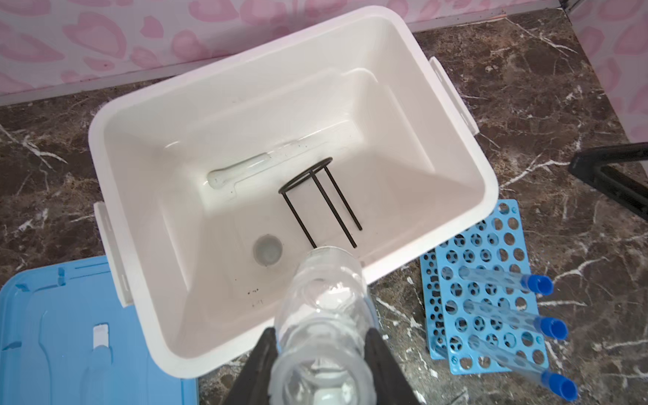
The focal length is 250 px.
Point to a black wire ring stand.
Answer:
(333, 209)

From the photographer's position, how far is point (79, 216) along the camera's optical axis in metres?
0.365

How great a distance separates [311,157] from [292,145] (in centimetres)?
3.6

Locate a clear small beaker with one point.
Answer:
(323,337)

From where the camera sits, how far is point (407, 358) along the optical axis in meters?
0.360

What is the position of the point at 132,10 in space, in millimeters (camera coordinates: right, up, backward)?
(-275, 258, -349)

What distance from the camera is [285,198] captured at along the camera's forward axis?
387 mm

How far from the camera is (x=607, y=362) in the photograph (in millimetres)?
381

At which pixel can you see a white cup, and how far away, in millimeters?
(268, 248), 331 millimeters

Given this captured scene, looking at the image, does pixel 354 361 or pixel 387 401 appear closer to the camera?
pixel 387 401

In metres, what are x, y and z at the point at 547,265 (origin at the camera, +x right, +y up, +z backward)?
(0.354, -0.094, -0.403)

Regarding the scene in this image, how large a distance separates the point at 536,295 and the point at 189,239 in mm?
503

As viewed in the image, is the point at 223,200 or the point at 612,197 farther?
the point at 223,200

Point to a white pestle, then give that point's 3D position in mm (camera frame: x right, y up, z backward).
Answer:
(239, 171), at (-134, 46, -388)

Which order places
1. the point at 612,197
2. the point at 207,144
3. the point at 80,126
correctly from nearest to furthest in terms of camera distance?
the point at 612,197 < the point at 207,144 < the point at 80,126

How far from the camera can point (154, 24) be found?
0.375 meters

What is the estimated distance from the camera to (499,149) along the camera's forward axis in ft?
1.441

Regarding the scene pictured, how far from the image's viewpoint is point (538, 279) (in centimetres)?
22.8

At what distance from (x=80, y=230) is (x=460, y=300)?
54.0 centimetres

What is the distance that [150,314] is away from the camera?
7.51 inches

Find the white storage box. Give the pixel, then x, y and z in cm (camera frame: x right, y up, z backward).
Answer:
(450, 133), at (12.7, 6.6, -25.4)

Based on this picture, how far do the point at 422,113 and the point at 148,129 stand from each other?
0.953ft
